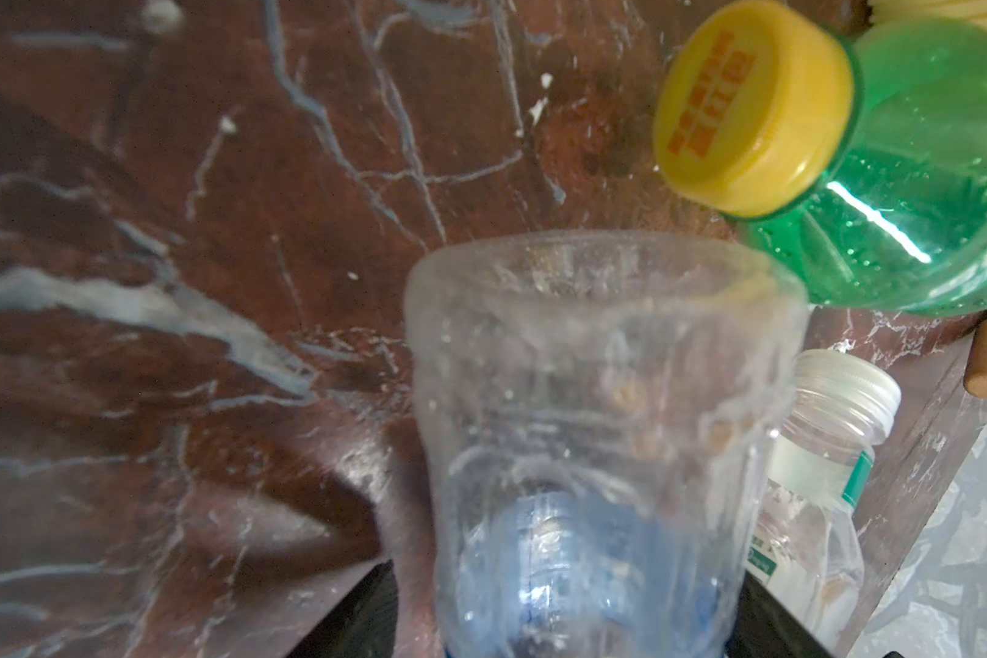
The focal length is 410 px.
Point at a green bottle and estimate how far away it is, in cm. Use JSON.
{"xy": [885, 160], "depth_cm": 8.8}
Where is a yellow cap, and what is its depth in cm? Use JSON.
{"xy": [759, 86], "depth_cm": 6.4}
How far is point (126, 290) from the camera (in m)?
0.063
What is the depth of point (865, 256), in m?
0.095
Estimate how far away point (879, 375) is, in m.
0.155
